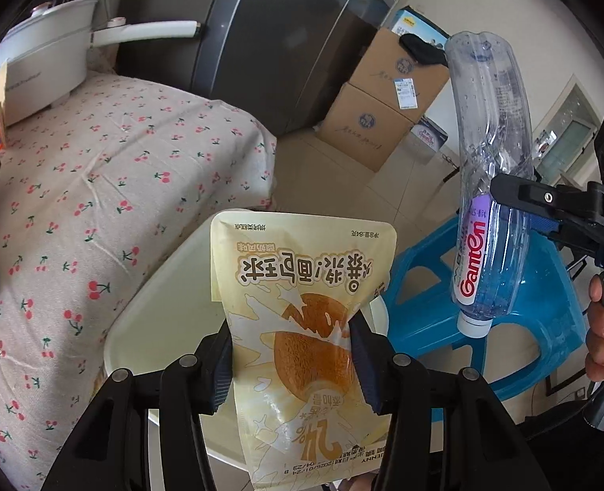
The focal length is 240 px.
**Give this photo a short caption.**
Gripper holding a snack pouch above a bin

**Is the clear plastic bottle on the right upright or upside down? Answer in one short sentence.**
The bottle is upside down, with its cap at the bottom.

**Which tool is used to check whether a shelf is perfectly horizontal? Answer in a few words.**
A spirit level

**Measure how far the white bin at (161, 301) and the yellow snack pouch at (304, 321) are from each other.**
6.3 inches

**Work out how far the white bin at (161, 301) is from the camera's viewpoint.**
7.5 inches

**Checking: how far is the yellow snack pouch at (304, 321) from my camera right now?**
3.8 inches

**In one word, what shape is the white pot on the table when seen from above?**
Round

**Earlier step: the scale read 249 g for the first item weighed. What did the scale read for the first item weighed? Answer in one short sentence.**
The scale read 249 g.

